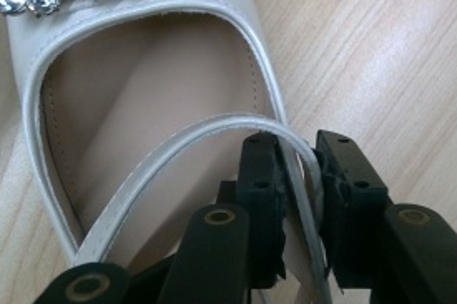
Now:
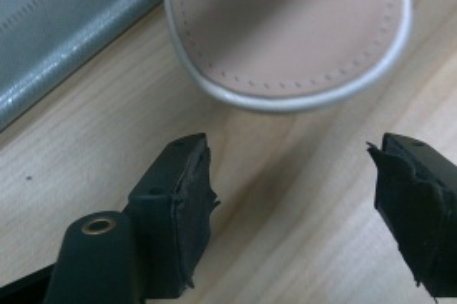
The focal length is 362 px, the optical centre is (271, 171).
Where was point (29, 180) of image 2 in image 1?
out of view
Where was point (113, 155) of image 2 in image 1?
out of view
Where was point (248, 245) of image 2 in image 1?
[0, 187]
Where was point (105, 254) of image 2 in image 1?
on the gripper
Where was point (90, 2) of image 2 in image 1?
out of view
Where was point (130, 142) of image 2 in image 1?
out of view
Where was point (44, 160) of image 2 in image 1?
out of view
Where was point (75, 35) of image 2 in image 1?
out of view
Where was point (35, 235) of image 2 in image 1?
out of view
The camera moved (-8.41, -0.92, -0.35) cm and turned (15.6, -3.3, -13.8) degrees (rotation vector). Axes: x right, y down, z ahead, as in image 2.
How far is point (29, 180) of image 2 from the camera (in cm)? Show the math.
In image 1: out of view, so can't triangulate
Estimated depth ≈ 13.0 cm
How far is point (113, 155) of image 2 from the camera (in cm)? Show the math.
In image 1: out of view, so can't triangulate
Estimated depth ≈ 13.3 cm
